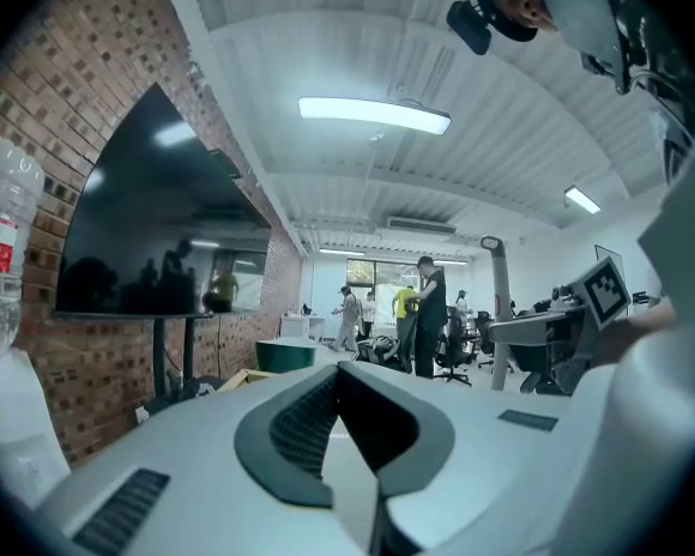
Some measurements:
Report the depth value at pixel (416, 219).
3339 millimeters
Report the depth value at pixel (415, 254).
5709 millimeters
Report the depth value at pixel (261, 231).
1322 millimeters
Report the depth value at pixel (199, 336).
1172 millimeters
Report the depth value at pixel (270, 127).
1598 millimeters
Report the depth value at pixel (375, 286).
5744 millimeters
